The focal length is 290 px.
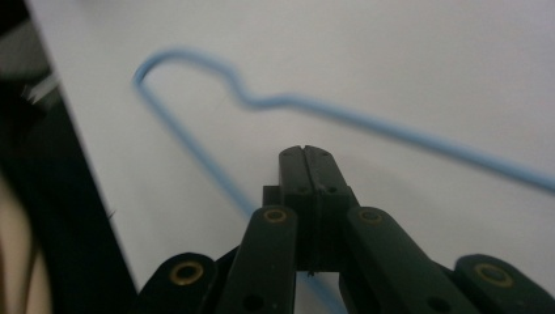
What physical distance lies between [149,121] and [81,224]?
15.4 centimetres

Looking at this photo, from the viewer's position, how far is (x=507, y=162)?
10.8cm

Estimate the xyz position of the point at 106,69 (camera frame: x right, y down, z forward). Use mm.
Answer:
(-99, -51, 165)

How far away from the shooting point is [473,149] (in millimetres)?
112

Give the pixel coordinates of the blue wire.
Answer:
[200,155]

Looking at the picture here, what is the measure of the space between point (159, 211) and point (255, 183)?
1.94 inches

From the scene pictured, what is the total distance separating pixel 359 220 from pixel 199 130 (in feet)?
0.32

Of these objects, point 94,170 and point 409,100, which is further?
point 94,170

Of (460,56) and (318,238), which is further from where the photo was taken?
(460,56)

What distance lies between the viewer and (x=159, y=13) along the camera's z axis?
6.58 inches

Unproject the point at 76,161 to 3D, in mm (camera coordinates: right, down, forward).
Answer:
(-185, 5, 262)

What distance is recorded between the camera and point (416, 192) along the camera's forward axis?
0.11 metres

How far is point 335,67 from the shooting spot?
13.4 cm

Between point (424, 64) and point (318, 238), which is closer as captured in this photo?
point (318, 238)

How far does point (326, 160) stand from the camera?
0.09 metres

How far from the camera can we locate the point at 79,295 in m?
0.22

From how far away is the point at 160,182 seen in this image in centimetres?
13.9

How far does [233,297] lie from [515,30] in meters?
0.15
